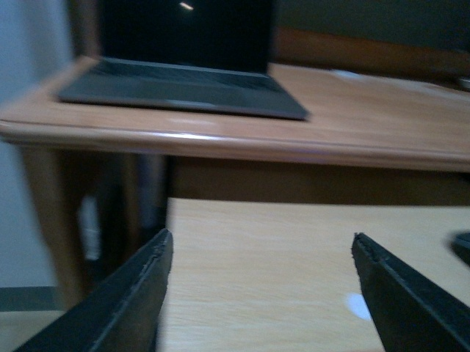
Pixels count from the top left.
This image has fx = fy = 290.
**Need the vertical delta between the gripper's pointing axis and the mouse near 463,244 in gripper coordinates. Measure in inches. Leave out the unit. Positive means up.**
-6.2

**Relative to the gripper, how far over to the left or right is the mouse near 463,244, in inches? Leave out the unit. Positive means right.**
9.8

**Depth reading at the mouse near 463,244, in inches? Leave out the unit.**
12.9

